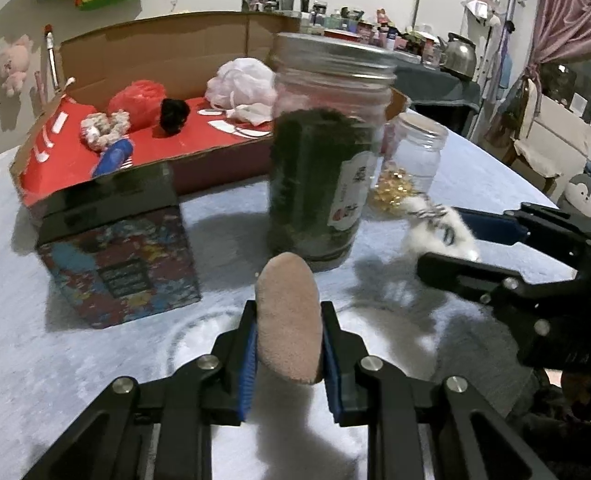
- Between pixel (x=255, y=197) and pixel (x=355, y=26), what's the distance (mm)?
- 1426 millimetres or so.
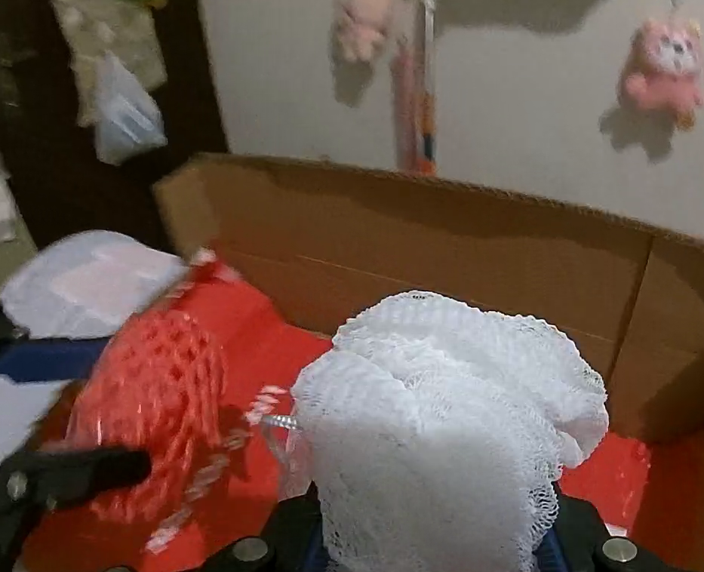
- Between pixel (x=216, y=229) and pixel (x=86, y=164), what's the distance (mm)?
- 1139 millimetres or so.
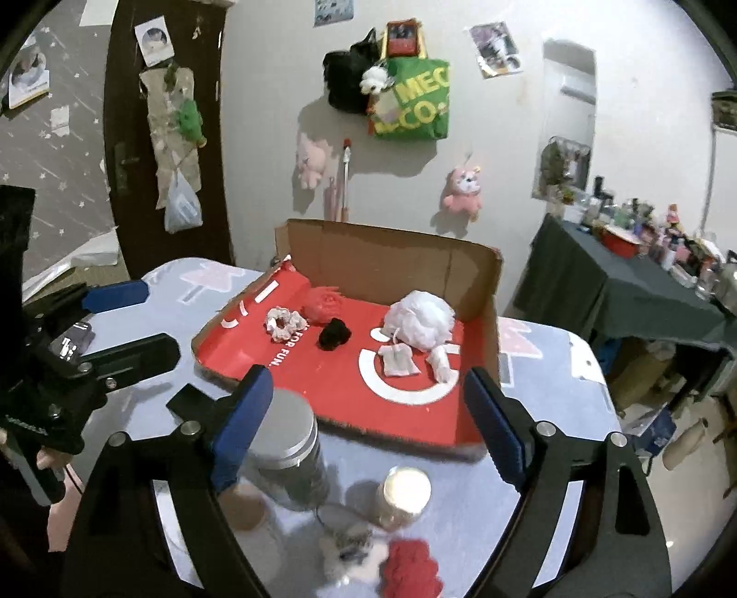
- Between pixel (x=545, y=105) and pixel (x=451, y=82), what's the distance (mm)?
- 445 millimetres or so.
